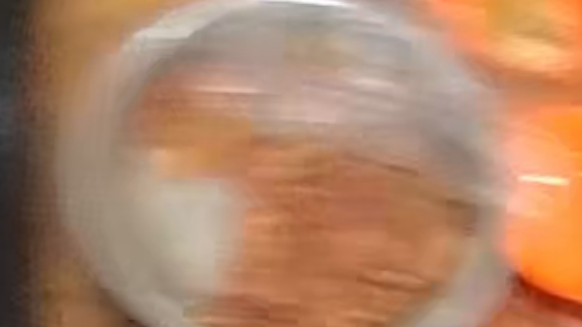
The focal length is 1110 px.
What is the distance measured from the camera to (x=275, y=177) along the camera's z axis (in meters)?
0.793

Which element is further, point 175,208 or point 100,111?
point 175,208

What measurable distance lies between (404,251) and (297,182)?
0.292 feet

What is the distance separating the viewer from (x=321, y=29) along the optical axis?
80.1 cm

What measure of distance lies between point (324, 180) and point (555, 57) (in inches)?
8.29

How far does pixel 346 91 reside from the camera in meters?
0.797

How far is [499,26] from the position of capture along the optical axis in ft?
2.837

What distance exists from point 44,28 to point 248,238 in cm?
28.5

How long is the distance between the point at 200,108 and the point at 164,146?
3.8 centimetres

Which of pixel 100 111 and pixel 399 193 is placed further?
pixel 399 193

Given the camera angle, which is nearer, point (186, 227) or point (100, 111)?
point (100, 111)

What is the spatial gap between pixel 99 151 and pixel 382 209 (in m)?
0.212

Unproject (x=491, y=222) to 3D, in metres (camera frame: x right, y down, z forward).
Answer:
(0.130, 0.038, 0.735)

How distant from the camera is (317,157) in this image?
2.606 feet

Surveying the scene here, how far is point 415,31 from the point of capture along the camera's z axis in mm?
793

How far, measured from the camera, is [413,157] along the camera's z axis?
794 millimetres

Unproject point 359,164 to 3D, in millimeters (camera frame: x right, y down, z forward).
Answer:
(48, 1, 794)

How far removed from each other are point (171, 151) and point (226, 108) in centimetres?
5.1

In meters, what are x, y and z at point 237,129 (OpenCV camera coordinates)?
(-0.039, -0.024, 0.799)

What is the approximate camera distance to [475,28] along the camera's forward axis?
866 mm

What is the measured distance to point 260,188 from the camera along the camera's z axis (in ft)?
2.600
